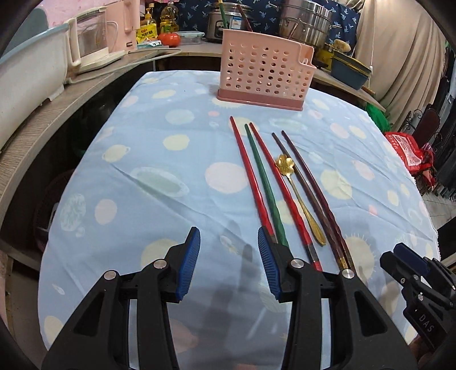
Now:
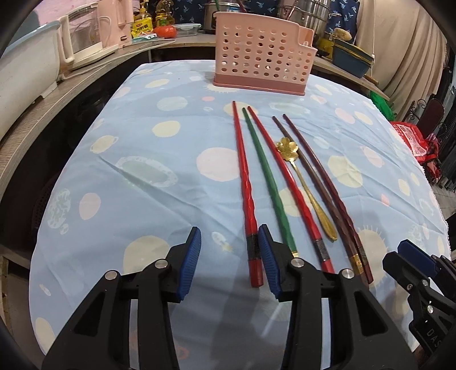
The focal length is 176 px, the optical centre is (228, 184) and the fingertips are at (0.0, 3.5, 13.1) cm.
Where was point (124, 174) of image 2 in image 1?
[138, 183]
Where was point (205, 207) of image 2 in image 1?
[214, 215]
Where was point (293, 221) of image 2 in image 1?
[287, 228]
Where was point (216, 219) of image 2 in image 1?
[223, 225]
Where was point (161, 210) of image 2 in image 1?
[175, 217]
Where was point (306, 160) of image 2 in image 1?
[300, 174]
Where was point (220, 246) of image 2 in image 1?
[227, 248]
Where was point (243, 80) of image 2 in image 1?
[246, 96]
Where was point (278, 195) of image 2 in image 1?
[275, 206]
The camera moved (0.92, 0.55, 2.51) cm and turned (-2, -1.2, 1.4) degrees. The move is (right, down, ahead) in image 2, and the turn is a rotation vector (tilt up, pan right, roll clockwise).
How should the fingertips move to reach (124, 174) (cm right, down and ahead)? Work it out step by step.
In image 1: (138, 183)
Lens distortion: too large to triangulate
Depth ≈ 15.5 cm
Right of the camera ≈ -10.5 cm
Down from the camera ≈ -1.0 cm
Offset = (right, down, depth) − fingertips = (-10.5, -1.0, 15.5) − (0.0, 3.5, 13.1) = (-10.5, -4.5, 2.4) cm
Between the fingers? no
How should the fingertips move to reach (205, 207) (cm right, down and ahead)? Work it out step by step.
In image 1: (214, 215)
Lens distortion: small
Corrected for the turn = (214, 215) rotated by (2, 1.2, -1.4) degrees = (218, 209)
Parallax in x = 218 − 205 = 13 px
Pixels from centre = 218 − 228 = -10 px
Depth = (focal length × move right − pixels from centre × move ahead) ÷ parallax = (176 × 0.92 − (-10) × 2.51) ÷ 13 = (161.92 − (-25.1)) ÷ 13 = 187.02 ÷ 13 = 14.4 cm
Right of the camera = (x − centre x) × depth ÷ focal length = (205 − 228) × 14.4 ÷ 176 = -1.9 cm
Down from the camera = (y − centre y) × depth ÷ focal length = (207 − 184) × 14.4 ÷ 176 = 1.9 cm
Offset = (right, down, depth) − fingertips = (-1.9, 1.9, 14.4) − (0.0, 3.5, 13.1) = (-1.9, -1.6, 1.3) cm
Between the fingers? no
